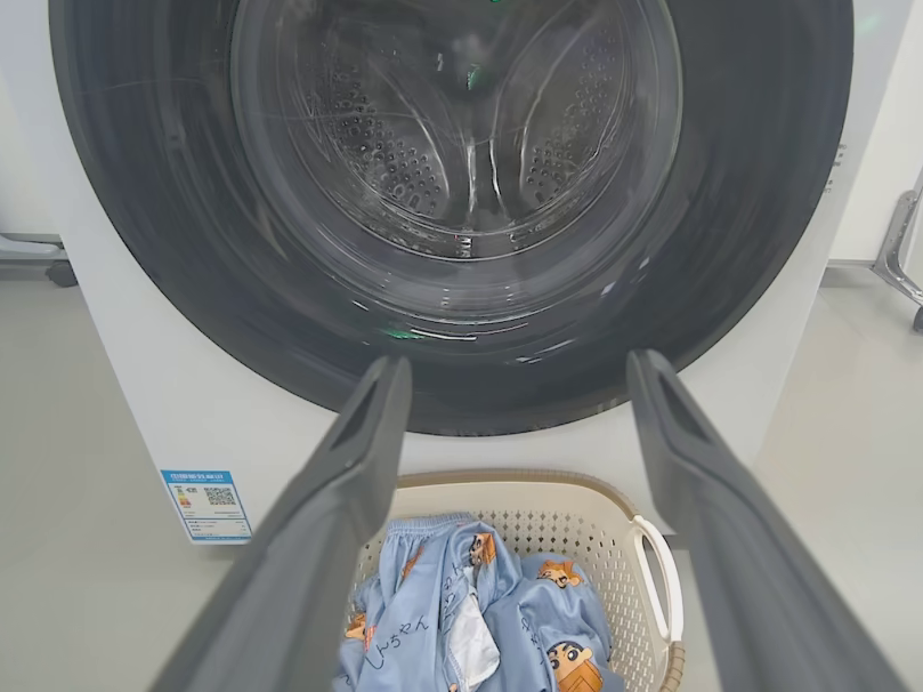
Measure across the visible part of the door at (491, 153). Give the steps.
Real size ~ 46.8 cm
Opposite edges: (78, 153), (833, 153)
Apparent size = 833 - 78 = 755 px
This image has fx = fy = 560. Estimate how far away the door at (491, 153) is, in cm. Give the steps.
Distance = focal length * real size / apparent size = 560 * 46.8 / 755 = 34.7 cm
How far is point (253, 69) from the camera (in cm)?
35.2
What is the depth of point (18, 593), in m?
0.49
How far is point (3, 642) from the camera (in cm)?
45.5
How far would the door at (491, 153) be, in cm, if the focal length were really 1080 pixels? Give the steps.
Distance = focal length * real size / apparent size = 1080 * 46.8 / 755 = 66.9 cm
